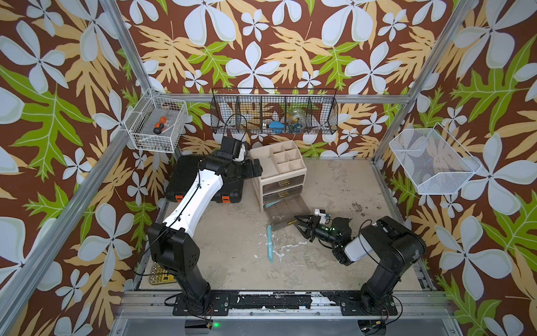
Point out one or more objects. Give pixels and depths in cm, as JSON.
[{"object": "blue fruit knife", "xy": [270, 236], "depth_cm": 92.0}, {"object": "white mesh corner basket", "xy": [435, 162], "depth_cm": 82.4}, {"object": "blue item in basket", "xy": [276, 126], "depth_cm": 96.9}]
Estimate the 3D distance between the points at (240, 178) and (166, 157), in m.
0.611
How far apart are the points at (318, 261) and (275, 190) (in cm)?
34.8
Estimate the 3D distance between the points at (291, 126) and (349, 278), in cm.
70.2
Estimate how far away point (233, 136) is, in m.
1.154
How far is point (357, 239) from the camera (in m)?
0.632
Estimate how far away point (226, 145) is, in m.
0.631
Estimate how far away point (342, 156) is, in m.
1.265
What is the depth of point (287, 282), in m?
0.811
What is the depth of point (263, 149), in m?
0.884
